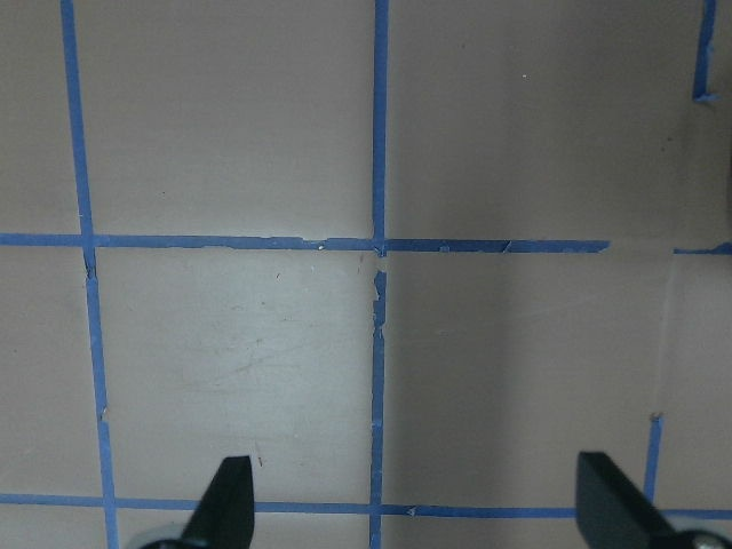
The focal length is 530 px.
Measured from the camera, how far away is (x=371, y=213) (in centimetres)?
42.4

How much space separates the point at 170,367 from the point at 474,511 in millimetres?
294

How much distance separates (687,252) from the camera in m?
0.425

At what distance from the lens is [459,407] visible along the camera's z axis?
0.453 meters

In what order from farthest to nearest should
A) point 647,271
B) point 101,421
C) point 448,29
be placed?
point 101,421, point 647,271, point 448,29

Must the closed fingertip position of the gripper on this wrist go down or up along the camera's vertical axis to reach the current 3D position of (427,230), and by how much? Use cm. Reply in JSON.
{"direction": "up", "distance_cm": 9.3}

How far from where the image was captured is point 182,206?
0.425 meters

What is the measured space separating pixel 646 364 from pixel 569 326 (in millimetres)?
75

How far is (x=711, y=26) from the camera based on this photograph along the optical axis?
393mm

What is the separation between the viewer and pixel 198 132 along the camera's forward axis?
41.4cm

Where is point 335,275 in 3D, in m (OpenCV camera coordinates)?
(-0.029, 0.001, 0.433)

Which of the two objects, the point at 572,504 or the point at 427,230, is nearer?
the point at 427,230

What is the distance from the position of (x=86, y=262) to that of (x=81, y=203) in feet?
0.160

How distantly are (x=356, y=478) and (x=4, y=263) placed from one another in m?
0.349

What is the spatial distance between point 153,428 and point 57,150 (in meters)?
0.244

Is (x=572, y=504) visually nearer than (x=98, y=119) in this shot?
No

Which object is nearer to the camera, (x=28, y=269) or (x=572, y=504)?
(x=28, y=269)

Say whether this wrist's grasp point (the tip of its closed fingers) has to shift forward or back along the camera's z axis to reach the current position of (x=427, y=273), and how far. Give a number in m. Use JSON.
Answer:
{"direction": "forward", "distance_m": 0.272}

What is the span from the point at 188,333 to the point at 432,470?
24.2 centimetres

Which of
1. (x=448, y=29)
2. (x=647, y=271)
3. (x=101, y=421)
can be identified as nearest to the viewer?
(x=448, y=29)

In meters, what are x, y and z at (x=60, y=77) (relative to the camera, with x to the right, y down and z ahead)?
(-0.241, -0.152, 0.408)

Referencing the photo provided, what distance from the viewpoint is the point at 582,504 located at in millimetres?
142

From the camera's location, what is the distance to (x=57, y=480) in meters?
0.473

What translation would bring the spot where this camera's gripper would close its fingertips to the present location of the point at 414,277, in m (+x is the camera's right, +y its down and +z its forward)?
(0.024, -0.055, 0.272)

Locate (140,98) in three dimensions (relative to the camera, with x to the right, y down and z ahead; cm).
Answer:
(-17.9, -13.6, 41.0)

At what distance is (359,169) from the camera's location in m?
0.417

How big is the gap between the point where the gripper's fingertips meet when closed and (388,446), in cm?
31.5
